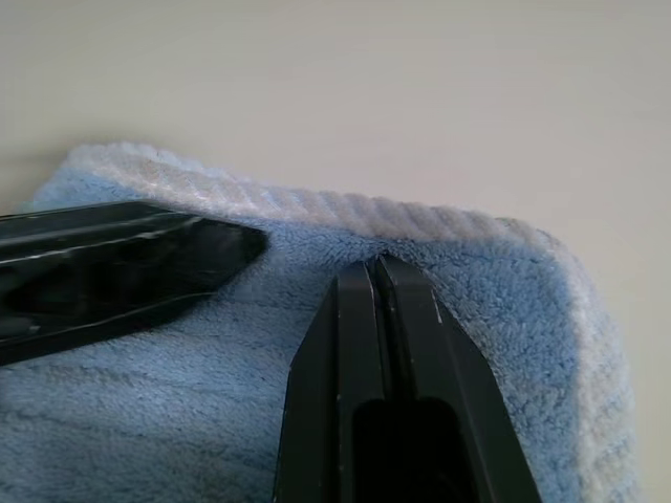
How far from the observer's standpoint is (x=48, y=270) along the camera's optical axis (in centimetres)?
8.0

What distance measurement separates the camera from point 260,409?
0.09 m

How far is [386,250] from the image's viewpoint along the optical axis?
9.7cm

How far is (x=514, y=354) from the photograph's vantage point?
0.08m

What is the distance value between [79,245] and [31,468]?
1.85 inches

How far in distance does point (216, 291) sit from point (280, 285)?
0.01 m

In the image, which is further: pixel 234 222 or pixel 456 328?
pixel 234 222

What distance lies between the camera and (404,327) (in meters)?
0.07

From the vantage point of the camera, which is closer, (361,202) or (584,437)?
(584,437)

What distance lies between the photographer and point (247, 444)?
0.276ft

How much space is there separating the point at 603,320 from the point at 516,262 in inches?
0.77

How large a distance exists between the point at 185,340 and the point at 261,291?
0.067 ft

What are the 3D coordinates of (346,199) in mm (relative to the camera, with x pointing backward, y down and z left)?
(-106, -13, -4)

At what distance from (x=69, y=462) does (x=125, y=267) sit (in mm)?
41

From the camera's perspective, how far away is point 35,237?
0.262ft

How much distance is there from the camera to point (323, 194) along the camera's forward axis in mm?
107

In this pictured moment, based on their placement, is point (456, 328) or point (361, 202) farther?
point (361, 202)

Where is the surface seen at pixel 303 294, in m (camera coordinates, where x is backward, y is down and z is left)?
(-0.100, 0.010, 0.007)

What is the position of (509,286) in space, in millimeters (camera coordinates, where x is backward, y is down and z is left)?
(-86, 7, -37)

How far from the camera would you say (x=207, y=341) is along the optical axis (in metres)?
0.09
